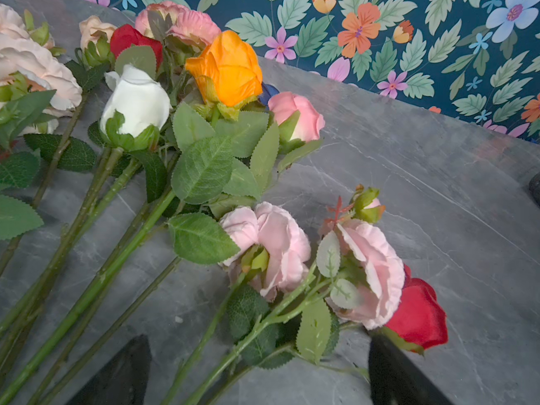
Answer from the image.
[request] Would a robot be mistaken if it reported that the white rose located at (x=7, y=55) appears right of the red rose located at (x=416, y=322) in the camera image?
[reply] yes
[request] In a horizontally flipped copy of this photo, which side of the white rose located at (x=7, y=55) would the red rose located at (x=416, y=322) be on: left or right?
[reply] left
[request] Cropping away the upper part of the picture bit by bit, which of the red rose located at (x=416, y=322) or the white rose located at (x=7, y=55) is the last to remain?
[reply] the red rose
